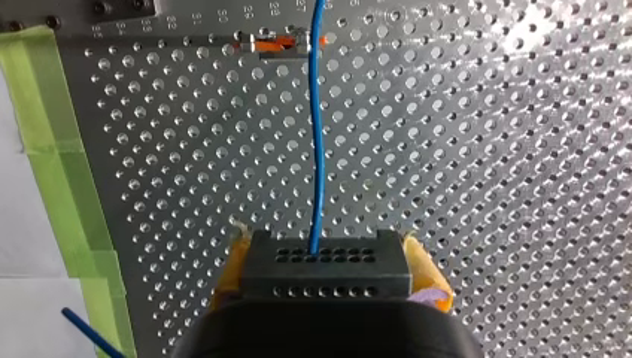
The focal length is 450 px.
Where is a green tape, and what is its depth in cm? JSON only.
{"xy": [29, 54], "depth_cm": 35.6}
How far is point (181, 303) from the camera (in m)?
0.425
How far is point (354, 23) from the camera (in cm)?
34.0
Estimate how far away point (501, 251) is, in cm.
39.6
